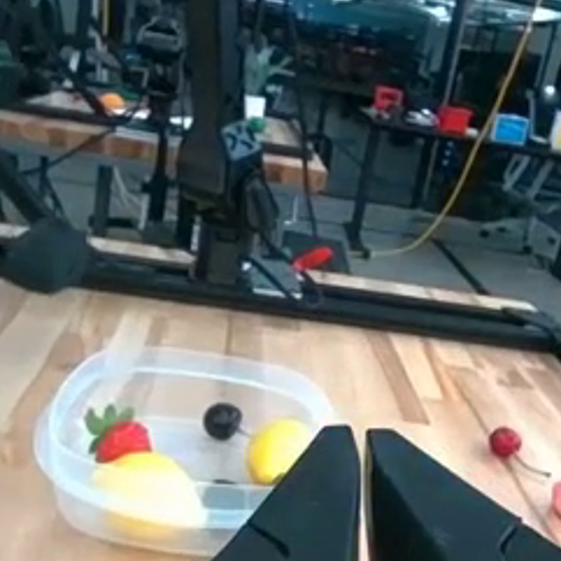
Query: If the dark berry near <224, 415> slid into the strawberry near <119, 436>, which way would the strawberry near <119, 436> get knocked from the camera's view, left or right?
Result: Left
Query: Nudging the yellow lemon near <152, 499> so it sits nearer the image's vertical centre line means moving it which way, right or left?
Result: Right
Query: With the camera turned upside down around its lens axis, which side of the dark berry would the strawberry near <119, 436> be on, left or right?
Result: Right
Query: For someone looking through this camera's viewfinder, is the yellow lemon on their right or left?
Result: Left
